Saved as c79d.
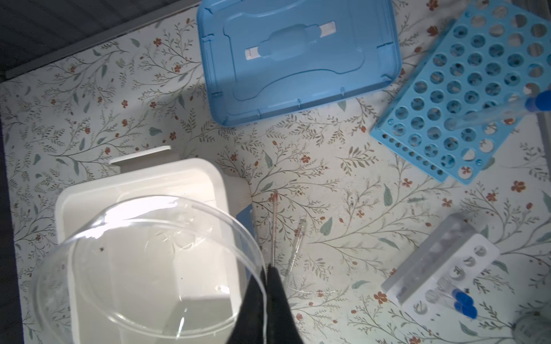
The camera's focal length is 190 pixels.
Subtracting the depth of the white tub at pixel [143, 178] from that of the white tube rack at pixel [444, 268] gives 42 millimetres.
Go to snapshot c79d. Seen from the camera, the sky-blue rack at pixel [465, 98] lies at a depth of 255 millimetres.
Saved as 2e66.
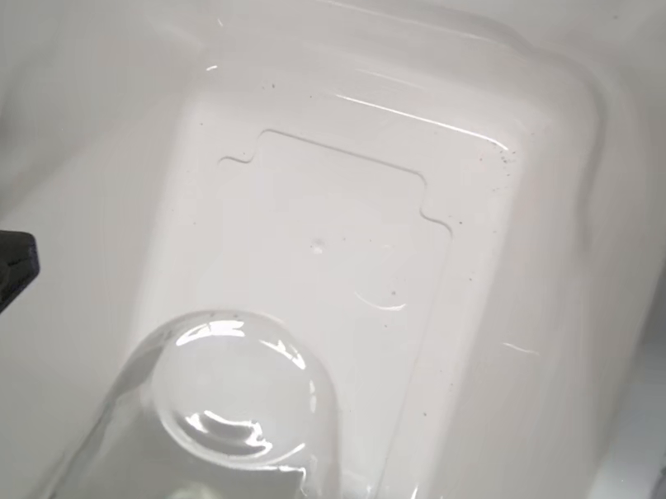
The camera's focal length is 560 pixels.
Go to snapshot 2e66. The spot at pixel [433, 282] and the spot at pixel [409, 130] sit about 74 millimetres from each other.
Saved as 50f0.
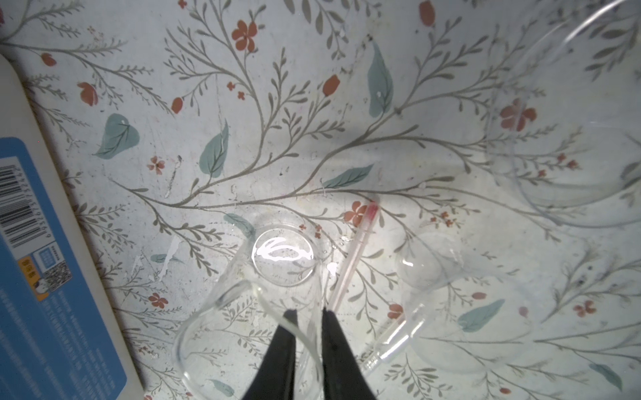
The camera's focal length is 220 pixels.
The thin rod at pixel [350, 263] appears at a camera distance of 145 millimetres.
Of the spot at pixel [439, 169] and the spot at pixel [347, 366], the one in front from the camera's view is the spot at pixel [347, 366].
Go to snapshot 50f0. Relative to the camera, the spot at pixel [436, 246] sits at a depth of 136 millimetres.
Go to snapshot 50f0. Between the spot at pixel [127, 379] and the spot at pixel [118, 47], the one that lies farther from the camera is the spot at pixel [127, 379].
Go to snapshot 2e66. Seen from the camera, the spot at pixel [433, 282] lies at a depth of 287 millimetres.
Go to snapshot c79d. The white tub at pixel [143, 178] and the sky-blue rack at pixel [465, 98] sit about 417 millimetres from each other.
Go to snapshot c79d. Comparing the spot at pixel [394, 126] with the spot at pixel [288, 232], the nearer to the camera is the spot at pixel [394, 126].
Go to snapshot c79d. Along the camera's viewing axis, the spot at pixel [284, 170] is 359 millimetres out.
